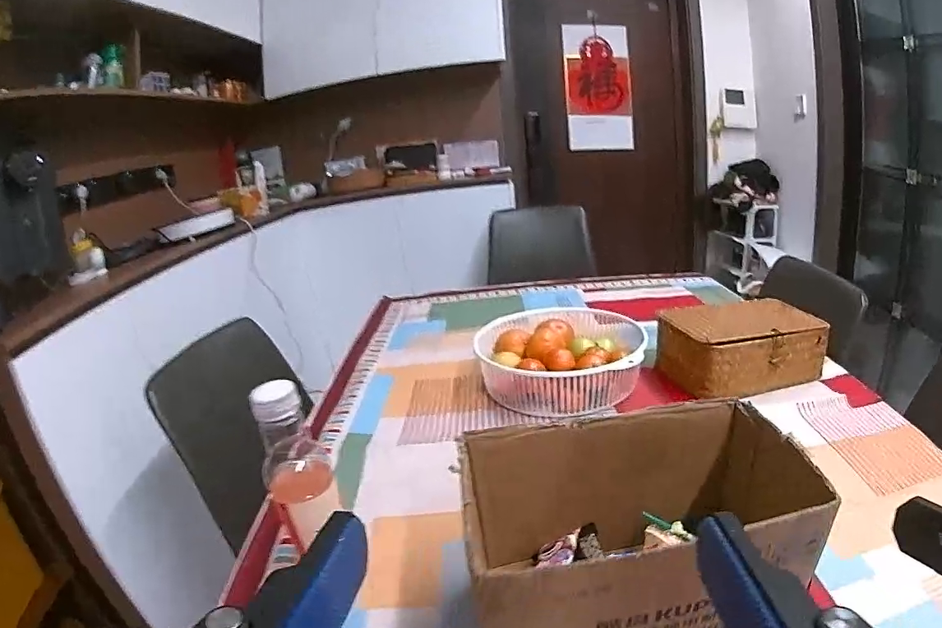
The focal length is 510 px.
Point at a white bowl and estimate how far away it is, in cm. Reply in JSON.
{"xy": [548, 394], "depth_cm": 66.3}
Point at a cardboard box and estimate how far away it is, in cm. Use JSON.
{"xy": [589, 625], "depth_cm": 27.7}
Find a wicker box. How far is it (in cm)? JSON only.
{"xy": [754, 347], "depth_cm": 66.6}
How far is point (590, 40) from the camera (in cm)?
208.5
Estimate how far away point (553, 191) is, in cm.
243.0
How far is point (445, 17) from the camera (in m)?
1.593
